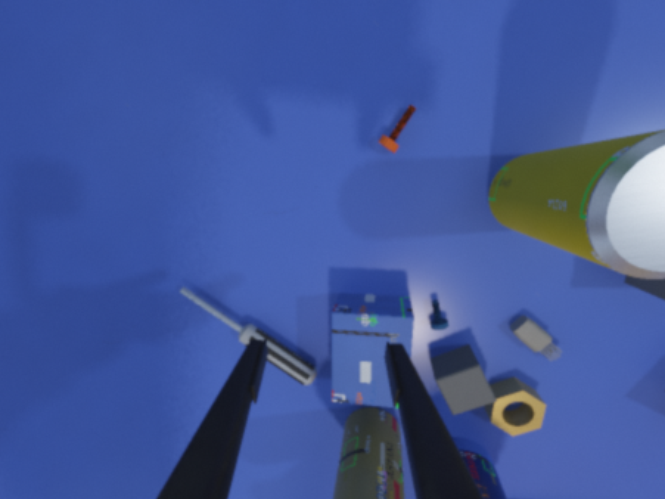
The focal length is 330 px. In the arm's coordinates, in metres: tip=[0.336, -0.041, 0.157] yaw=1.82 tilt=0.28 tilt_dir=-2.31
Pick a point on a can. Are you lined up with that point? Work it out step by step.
Can: at (615, 201)
Going straight down, the gripper lands at: (355, 263)
Error right in the picture ≈ 0.099 m
Error up in the picture ≈ 0.062 m
Picture right, in the arm's axes = (cos(yaw), sin(yaw)) = (cos(1.82), sin(1.82)) = (-0.247, 0.969)
Picture up, in the arm's axes = (-sin(yaw), cos(yaw)) = (-0.969, -0.247)
Move = error right * picture right + error up * picture up = 0.099 * (-0.247, 0.969) + 0.062 * (-0.969, -0.247) = (-0.085, 0.081) m
Goal = tip + move = (0.336, -0.041) + (-0.085, 0.081) = (0.251, 0.040) m
Length of the move = sqrt((-0.085)^2 + 0.081^2) = 0.117 m
Lined up (within 0.02 m)? 0.117 >= 0.02, so no
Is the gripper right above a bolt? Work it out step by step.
Bolt: at (438, 319)
Going straight down, the gripper lands at: (355, 263)
Error right in the picture ≈ 0.070 m
Error up in the picture ≈ -0.040 m
Picture right, in the arm's axes = (cos(yaw), sin(yaw)) = (cos(1.82), sin(1.82)) = (-0.247, 0.969)
Picture up, in the arm's axes = (-sin(yaw), cos(yaw)) = (-0.969, -0.247)
Move = error right * picture right + error up * picture up = 0.070 * (-0.247, 0.969) + (-0.040) * (-0.969, -0.247) = (0.021, 0.078) m
Goal = tip + move = (0.336, -0.041) + (0.021, 0.078) = (0.357, 0.037) m
Length of the move = sqrt(0.021^2 + 0.078^2) = 0.081 m
Lined up (within 0.02 m)? 0.081 >= 0.02, so no
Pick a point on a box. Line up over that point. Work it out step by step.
Box: at (366, 346)
Going straight down, the gripper lands at: (355, 263)
Error right in the picture ≈ 0.015 m
Error up in the picture ≈ -0.051 m
Picture right, in the arm's axes = (cos(yaw), sin(yaw)) = (cos(1.82), sin(1.82)) = (-0.247, 0.969)
Picture up, in the arm's axes = (-sin(yaw), cos(yaw)) = (-0.969, -0.247)
Move = error right * picture right + error up * picture up = 0.015 * (-0.247, 0.969) + (-0.051) * (-0.969, -0.247) = (0.046, 0.027) m
Goal = tip + move = (0.336, -0.041) + (0.046, 0.027) = (0.382, -0.014) m
Length of the move = sqrt(0.046^2 + 0.027^2) = 0.053 m
Lined up already (within 0.02 m)? 0.053 >= 0.02, so no
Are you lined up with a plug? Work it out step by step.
Plug: at (535, 337)
Going straight down, the gripper lands at: (355, 263)
Error right in the picture ≈ 0.143 m
Error up in the picture ≈ -0.046 m
Picture right, in the arm's axes = (cos(yaw), sin(yaw)) = (cos(1.82), sin(1.82)) = (-0.247, 0.969)
Picture up, in the arm's axes = (-sin(yaw), cos(yaw)) = (-0.969, -0.247)
Move = error right * picture right + error up * picture up = 0.143 * (-0.247, 0.969) + (-0.046) * (-0.969, -0.247) = (0.009, 0.150) m
Goal = tip + move = (0.336, -0.041) + (0.009, 0.150) = (0.345, 0.109) m
Length of the move = sqrt(0.009^2 + 0.150^2) = 0.150 m
Lined up (within 0.02 m)? 0.150 >= 0.02, so no
